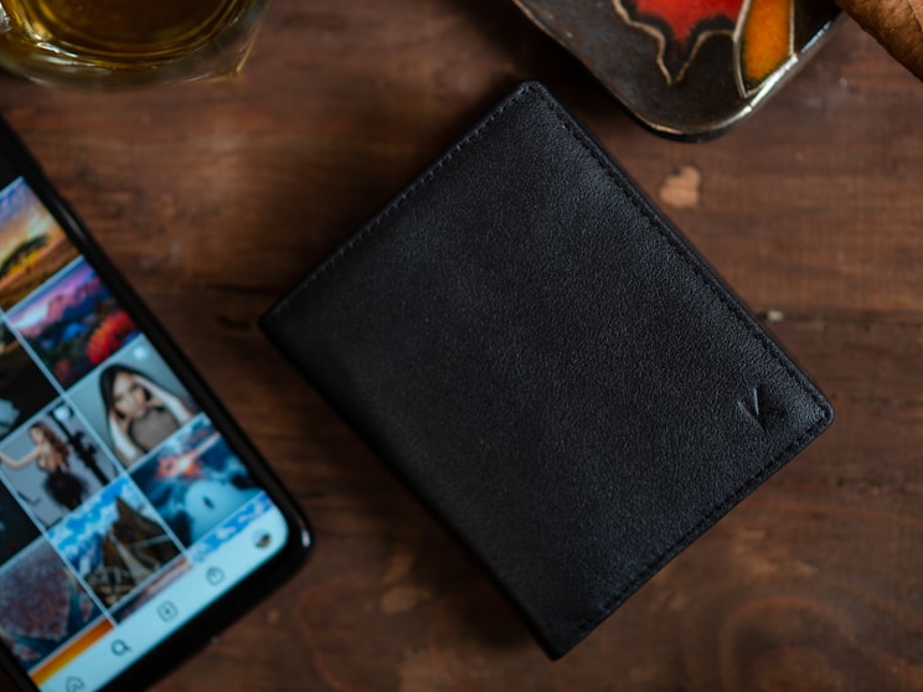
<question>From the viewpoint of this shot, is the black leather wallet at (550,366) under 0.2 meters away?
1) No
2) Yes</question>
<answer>1</answer>
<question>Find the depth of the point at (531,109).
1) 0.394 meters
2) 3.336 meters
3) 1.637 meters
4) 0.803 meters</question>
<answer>1</answer>
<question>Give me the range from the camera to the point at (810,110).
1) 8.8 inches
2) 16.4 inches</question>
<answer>2</answer>
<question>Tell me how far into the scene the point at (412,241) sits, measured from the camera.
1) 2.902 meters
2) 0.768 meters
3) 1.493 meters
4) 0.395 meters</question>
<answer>4</answer>
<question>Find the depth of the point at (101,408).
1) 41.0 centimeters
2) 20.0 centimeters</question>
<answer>1</answer>
